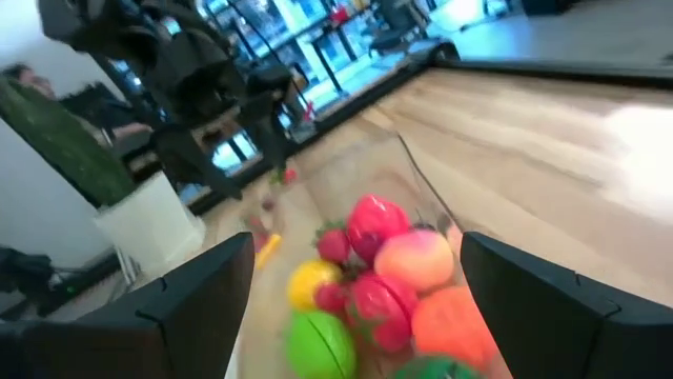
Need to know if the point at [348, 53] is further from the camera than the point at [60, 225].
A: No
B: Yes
B
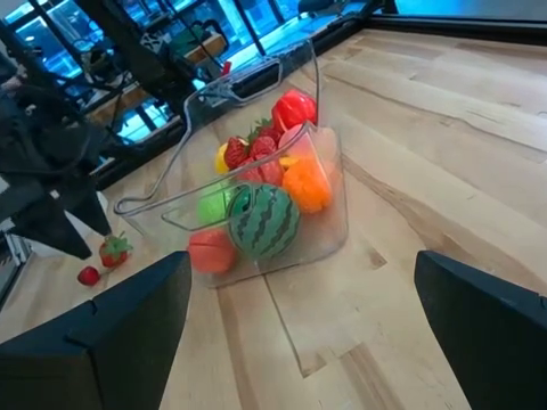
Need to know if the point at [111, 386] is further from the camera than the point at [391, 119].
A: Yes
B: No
B
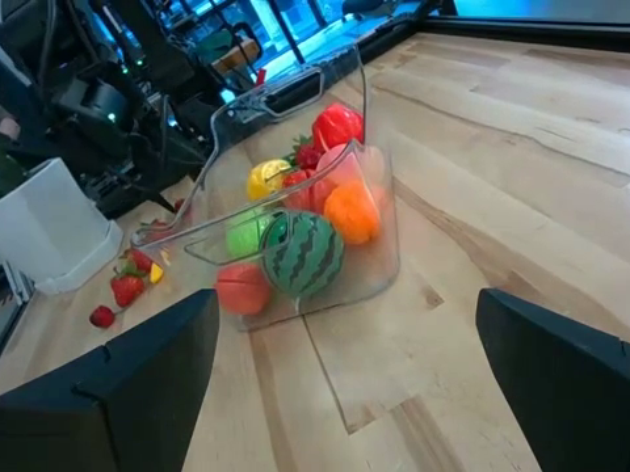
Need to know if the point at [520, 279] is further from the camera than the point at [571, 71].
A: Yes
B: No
B
